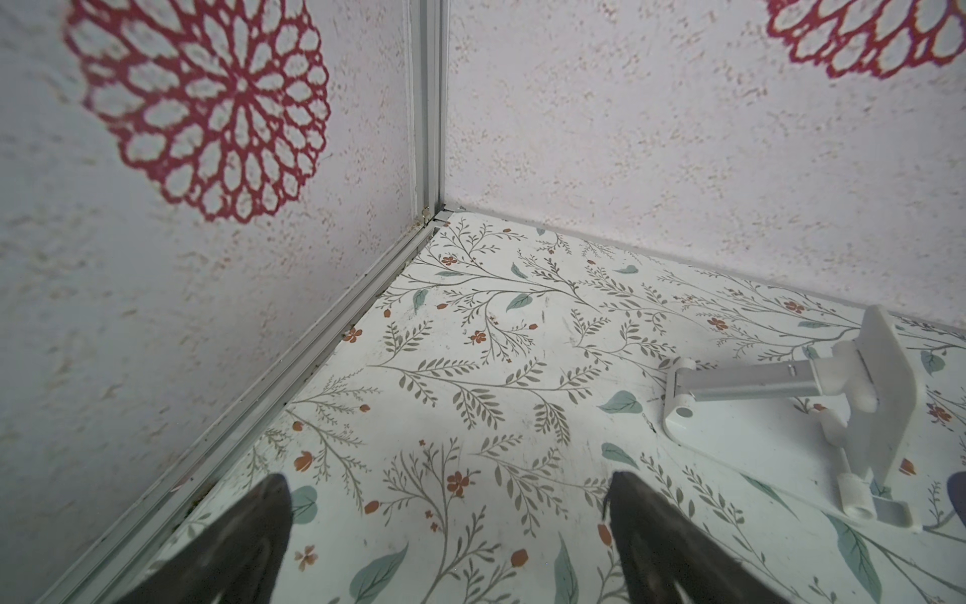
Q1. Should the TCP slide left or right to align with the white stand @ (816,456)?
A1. right

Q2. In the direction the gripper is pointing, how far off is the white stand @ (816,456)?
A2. approximately 82 millimetres

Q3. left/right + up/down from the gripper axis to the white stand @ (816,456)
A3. right by 227 millimetres, down by 88 millimetres

